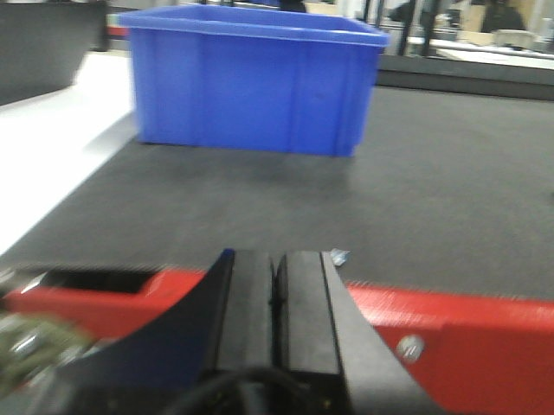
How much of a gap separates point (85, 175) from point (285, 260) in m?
0.448

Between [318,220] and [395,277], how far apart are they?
4.15 inches

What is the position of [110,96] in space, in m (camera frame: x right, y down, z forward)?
(-0.318, -0.186, 0.874)

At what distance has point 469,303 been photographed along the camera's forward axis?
321 millimetres

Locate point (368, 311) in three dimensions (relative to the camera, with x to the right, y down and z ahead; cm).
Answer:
(7.1, 8.7, 30.2)

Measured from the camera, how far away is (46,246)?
0.365m

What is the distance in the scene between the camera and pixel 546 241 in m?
0.435

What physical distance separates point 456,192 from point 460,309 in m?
0.261

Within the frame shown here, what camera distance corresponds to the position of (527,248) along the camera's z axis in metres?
0.418

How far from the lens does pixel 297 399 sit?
70mm

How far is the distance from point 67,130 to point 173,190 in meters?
0.285

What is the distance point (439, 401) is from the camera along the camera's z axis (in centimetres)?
28.1

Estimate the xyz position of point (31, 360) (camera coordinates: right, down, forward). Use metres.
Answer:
(-0.135, 0.099, 0.246)

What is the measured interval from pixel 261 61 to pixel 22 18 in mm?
464

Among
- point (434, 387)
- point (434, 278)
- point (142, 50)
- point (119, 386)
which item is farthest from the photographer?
point (142, 50)

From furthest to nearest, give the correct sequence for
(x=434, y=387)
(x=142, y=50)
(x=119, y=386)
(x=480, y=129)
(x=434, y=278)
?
(x=480, y=129)
(x=142, y=50)
(x=434, y=278)
(x=434, y=387)
(x=119, y=386)

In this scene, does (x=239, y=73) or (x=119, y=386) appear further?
(x=239, y=73)

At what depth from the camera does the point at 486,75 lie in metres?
1.134

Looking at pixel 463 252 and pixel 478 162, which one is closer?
pixel 463 252

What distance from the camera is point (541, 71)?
110.7cm

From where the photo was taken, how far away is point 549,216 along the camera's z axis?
49.2cm

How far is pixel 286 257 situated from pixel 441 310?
238 mm

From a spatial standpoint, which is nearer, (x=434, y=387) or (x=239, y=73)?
(x=434, y=387)
